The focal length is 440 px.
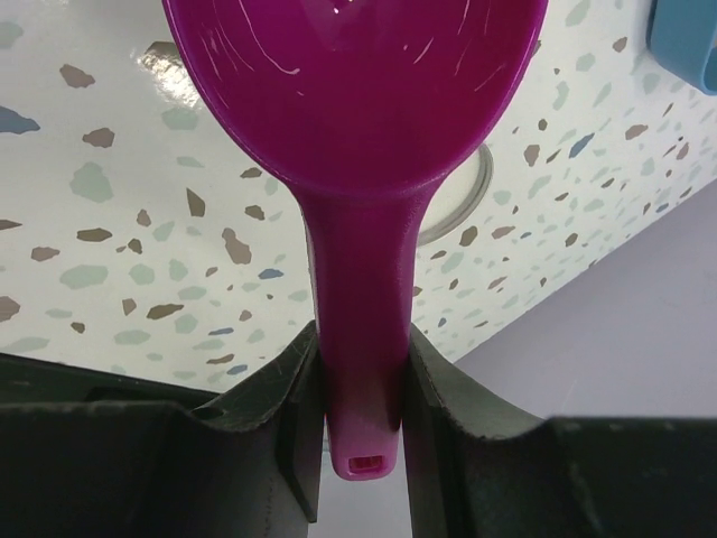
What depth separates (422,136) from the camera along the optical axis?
0.080 meters

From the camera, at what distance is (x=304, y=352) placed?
0.110m

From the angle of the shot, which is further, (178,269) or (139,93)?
(178,269)

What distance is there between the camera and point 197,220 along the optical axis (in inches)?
8.74

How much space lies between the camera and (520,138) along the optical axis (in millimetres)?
278

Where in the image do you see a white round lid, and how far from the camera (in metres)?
(476,196), 0.291 metres

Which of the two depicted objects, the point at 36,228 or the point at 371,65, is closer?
the point at 371,65

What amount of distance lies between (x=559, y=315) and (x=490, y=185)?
299 mm

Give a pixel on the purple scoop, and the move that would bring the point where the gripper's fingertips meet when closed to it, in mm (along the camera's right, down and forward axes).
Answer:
(359, 101), offset (0, -49, -71)

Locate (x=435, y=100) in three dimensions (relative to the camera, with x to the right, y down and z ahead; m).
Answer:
(0.012, -0.032, 0.079)

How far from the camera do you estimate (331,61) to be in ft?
0.251

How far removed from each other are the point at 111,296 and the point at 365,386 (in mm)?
181

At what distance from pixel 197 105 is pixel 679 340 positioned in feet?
1.640

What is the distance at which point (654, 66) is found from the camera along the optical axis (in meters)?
0.280

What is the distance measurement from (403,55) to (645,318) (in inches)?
19.83

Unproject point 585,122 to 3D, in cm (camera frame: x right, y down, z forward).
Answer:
(14.6, -10.3, 29.3)

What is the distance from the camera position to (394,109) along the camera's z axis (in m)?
0.079

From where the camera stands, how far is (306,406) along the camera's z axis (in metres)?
0.088

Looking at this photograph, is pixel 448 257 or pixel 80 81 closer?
pixel 80 81
